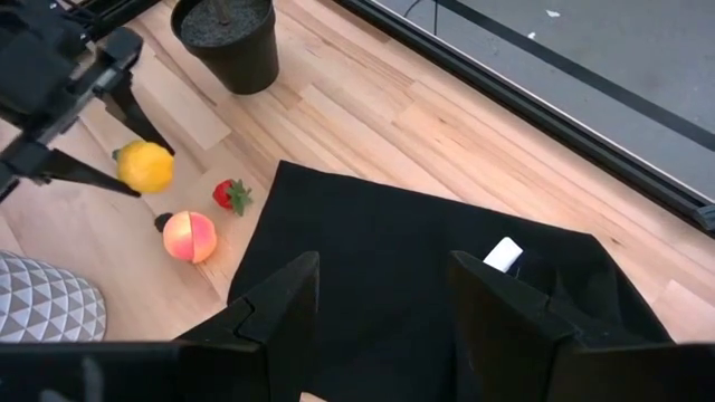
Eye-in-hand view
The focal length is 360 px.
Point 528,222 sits 37.6 centimeters from the camera.
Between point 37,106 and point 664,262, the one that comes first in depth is point 37,106.
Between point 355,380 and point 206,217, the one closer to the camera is point 355,380.
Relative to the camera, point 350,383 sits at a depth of 32.7 centimeters.
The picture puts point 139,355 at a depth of 3.4 centimeters.
